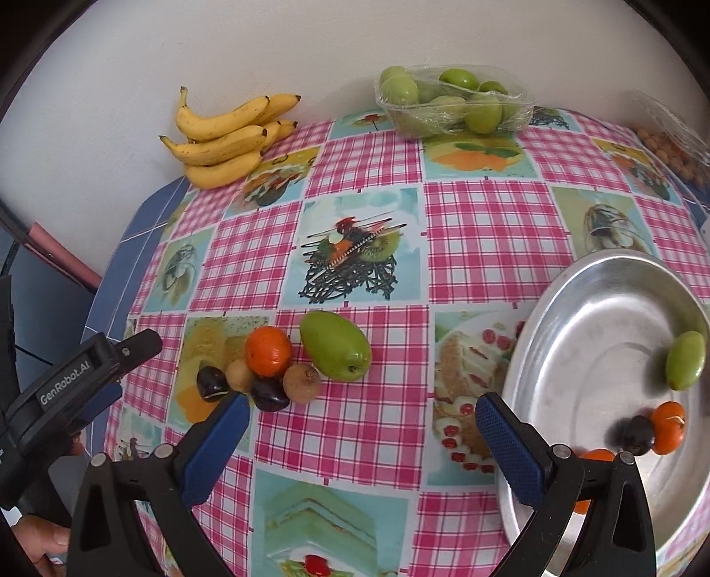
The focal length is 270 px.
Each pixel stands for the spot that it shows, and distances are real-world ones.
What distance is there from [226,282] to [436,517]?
0.900 feet

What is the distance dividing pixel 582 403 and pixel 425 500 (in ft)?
0.392

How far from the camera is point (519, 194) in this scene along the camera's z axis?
0.200m

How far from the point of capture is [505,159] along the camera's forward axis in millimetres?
218

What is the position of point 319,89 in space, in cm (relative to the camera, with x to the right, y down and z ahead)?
(-6.2, -33.8, 30.8)

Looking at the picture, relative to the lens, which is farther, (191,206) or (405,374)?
(191,206)

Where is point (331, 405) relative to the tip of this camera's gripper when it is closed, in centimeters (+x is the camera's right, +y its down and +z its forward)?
(-2.1, 2.7, 5.0)

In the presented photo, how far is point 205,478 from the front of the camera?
65mm

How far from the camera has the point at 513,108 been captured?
0.642 ft

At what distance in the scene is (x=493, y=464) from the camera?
0.435ft

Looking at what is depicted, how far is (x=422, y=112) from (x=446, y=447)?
0.979 ft

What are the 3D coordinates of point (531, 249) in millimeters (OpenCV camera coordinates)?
(134, -49, 179)

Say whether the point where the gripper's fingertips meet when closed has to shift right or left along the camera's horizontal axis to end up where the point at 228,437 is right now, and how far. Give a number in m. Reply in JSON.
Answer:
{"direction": "left", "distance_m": 0.050}

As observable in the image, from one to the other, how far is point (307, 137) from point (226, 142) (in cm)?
12.1

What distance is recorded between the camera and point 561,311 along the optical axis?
0.139 metres

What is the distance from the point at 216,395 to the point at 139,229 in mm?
510

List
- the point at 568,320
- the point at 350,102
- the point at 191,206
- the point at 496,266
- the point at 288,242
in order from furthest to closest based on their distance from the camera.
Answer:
1. the point at 191,206
2. the point at 350,102
3. the point at 288,242
4. the point at 496,266
5. the point at 568,320

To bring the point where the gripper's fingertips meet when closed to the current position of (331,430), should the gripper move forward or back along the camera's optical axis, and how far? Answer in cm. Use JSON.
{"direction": "forward", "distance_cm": 4.2}

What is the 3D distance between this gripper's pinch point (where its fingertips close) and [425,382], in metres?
0.057

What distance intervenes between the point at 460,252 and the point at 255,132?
11.85 inches

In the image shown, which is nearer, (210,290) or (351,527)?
(351,527)

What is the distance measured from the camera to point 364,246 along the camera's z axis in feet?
0.733

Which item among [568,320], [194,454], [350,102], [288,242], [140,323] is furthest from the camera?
[350,102]

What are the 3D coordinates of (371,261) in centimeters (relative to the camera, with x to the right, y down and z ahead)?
(0.9, -4.1, 21.6)

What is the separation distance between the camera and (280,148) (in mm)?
352

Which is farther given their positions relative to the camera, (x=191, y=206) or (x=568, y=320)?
(x=191, y=206)

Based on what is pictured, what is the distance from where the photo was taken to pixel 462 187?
219mm
